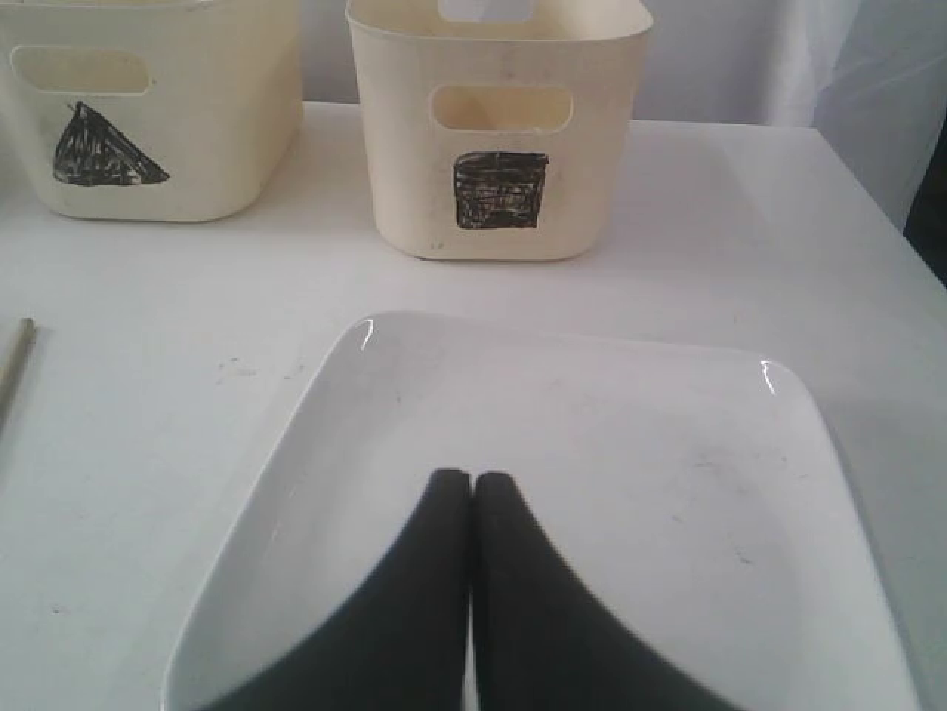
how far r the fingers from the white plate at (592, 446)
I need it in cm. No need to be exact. about 24 cm
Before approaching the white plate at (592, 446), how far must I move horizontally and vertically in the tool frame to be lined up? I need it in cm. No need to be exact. 6 cm to the right and 11 cm down
